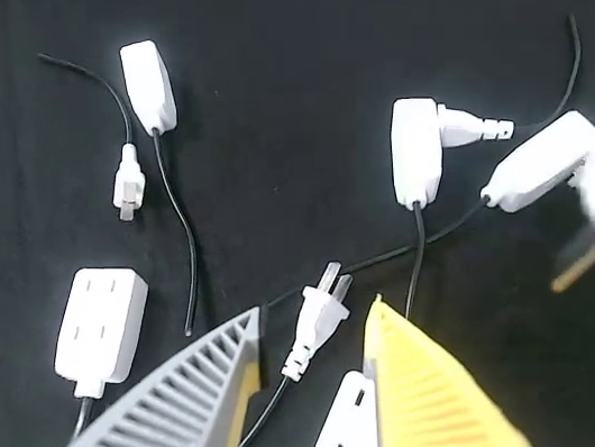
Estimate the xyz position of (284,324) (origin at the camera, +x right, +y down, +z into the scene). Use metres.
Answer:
(-0.006, 0.048, 0.241)

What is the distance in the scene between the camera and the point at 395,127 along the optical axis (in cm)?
26.7

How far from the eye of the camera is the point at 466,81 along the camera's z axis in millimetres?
305

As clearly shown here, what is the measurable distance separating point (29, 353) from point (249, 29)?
237mm

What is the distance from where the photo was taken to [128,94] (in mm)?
322

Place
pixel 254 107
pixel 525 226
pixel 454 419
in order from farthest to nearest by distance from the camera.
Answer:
pixel 254 107
pixel 525 226
pixel 454 419

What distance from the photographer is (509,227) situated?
257mm

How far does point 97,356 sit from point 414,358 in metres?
0.161

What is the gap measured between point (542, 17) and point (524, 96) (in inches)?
2.66

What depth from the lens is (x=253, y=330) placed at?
11.6 centimetres

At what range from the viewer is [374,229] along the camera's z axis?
0.262 meters

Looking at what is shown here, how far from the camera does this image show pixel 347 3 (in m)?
0.347

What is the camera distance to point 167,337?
243 mm

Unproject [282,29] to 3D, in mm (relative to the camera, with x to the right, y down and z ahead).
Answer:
(-10, -128, 341)

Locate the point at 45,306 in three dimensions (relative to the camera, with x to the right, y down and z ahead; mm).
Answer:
(-128, 42, 257)

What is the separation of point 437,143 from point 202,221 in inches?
5.05

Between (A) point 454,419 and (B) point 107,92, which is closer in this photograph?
(A) point 454,419

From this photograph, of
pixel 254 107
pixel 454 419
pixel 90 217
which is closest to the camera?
pixel 454 419

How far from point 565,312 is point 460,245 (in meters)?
0.054

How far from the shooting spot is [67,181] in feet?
0.968

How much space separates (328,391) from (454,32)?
0.235 m

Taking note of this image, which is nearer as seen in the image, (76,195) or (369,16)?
(76,195)

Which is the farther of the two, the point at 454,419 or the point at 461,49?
the point at 461,49
